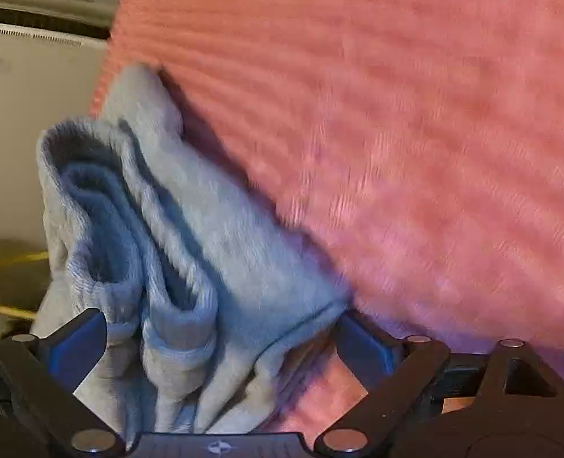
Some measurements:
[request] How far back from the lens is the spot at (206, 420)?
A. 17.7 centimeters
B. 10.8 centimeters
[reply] A
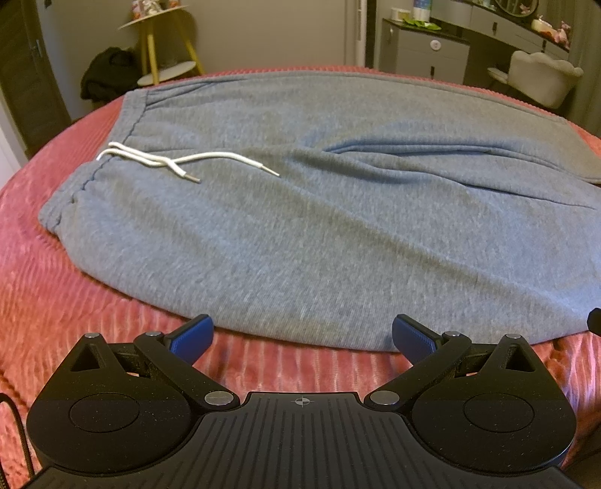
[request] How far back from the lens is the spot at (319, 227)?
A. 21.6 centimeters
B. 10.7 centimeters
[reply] A
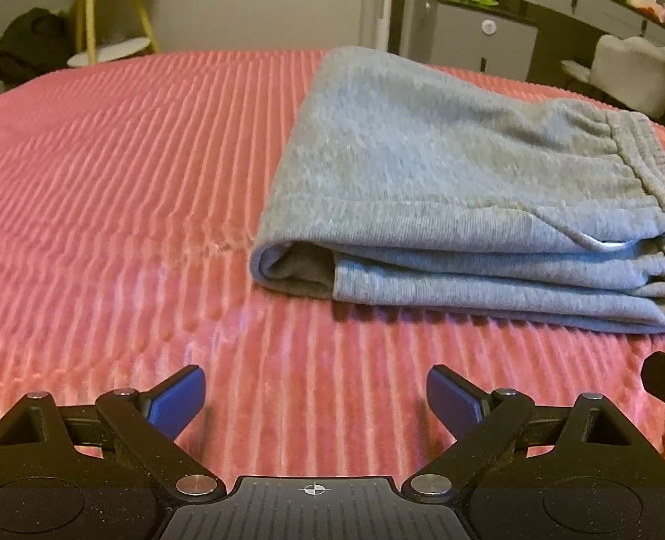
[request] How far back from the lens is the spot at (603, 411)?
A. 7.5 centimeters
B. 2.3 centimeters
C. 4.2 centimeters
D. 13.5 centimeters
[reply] A
